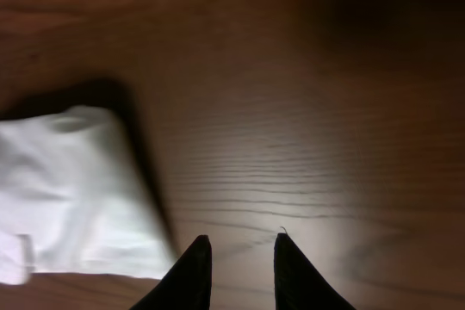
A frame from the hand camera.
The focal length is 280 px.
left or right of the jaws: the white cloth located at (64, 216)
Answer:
left
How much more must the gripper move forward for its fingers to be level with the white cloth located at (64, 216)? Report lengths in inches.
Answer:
3.9
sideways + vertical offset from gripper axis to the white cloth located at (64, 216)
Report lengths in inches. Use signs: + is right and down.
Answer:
[-5.4, 2.4]
